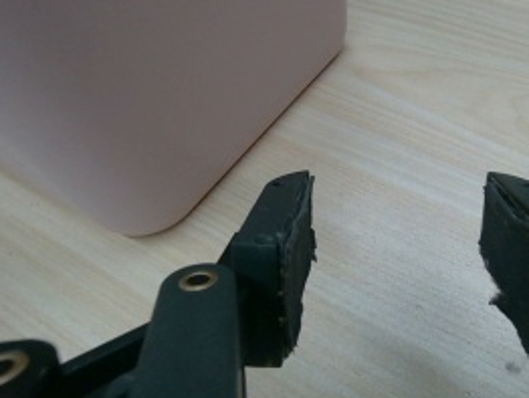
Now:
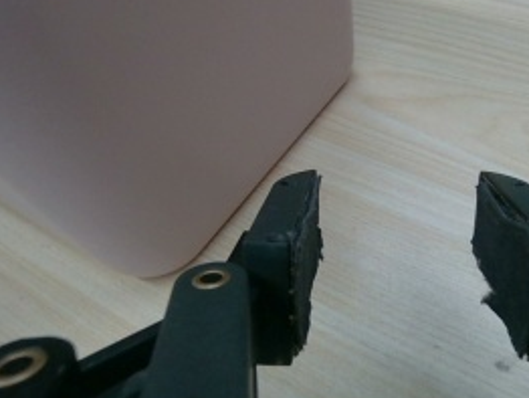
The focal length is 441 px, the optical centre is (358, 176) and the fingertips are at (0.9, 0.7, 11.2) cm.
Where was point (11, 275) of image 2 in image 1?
out of view
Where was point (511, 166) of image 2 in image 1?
[498, 139]
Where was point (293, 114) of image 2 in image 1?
[284, 81]
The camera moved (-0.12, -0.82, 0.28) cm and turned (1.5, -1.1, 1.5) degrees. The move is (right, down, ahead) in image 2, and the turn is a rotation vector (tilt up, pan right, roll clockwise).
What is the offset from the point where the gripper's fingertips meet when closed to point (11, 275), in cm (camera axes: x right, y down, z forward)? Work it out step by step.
Match in image 1: out of view, so can't triangulate
Depth ≈ 16.0 cm
Right of the camera ≈ -12.8 cm
Down from the camera ≈ 3.6 cm
Offset = (right, down, depth) − fingertips = (-12.8, 3.6, 16.0) − (0.9, 0.7, 11.2) = (-13.7, 2.9, 4.8) cm
Between the fingers? no
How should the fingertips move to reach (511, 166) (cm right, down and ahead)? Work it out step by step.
Match in image 1: (498, 139)
Lens distortion: small
Without the rotation = (498, 139) rotated by (-1.5, 1.1, -1.5) degrees = (506, 147)
Shift in y = 147 − 166 = -19 px
Pixels from centre = 147 − 176 = -29 px
Depth = (focal length × move down − pixels from centre × move ahead) ÷ shift = (441 × (-0.82) − (-29) × 0.28) ÷ (-19) = (-361.62 − (-8.12)) ÷ (-19) = -353.5 ÷ (-19) = 18.6 cm
Right of the camera = (x − centre x) × depth ÷ focal length = (511 − 358) × 18.6 ÷ 441 = 6.5 cm
Down from the camera = (y − centre y) × depth ÷ focal length = (166 − 176) × 18.6 ÷ 441 = -0.4 cm
Offset = (right, down, depth) − fingertips = (6.5, -0.4, 18.6) − (0.9, 0.7, 11.2) = (5.6, -1.1, 7.4) cm
Between the fingers? no
